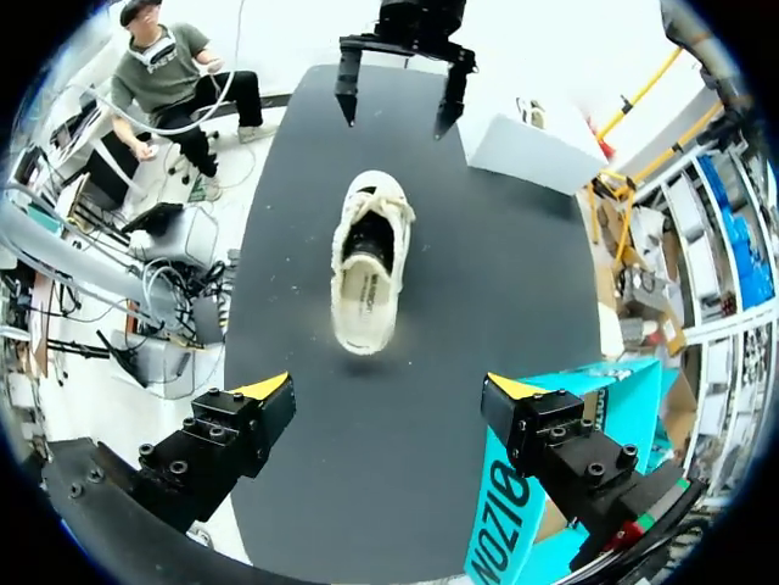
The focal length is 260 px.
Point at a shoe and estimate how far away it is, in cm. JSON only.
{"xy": [366, 262], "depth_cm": 29.1}
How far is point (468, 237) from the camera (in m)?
0.403
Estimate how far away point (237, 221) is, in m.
1.108
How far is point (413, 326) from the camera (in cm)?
35.5
